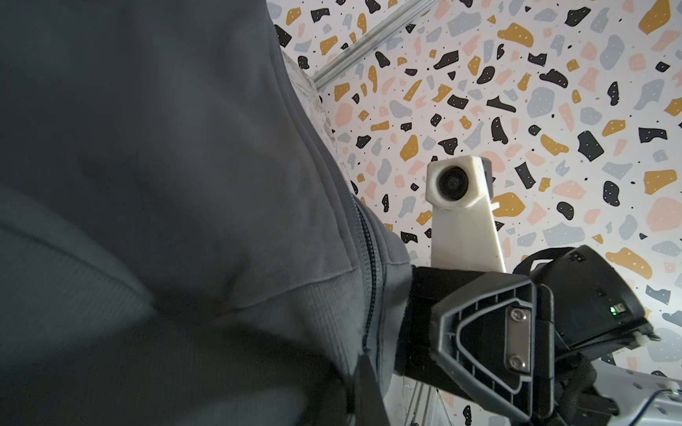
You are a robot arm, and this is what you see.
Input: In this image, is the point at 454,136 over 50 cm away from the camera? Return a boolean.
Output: True
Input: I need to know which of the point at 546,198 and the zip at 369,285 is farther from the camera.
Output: The point at 546,198
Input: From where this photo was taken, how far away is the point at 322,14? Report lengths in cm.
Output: 59.6 cm
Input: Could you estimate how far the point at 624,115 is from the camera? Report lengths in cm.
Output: 52.6 cm
